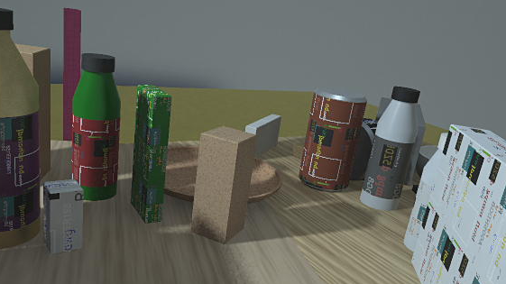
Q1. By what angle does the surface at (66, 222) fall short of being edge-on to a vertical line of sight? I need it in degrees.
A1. 0°

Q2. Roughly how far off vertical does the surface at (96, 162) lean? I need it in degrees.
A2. 0°

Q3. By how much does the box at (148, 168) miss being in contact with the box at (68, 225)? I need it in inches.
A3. 2.5 in

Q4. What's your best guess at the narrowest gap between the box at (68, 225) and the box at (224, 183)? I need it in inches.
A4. 3.8 in

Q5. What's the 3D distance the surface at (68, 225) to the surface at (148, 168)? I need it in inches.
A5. 3.3 in

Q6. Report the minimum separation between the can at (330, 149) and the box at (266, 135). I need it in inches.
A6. 2.9 in

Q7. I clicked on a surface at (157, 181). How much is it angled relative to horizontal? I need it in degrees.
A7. 90°

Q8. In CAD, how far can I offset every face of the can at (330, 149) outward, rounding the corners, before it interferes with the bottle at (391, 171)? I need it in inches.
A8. 0.8 in

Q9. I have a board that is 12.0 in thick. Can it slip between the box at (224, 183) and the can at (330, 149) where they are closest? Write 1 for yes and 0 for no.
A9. 0

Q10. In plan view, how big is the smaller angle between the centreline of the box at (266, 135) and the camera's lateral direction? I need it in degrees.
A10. 68°

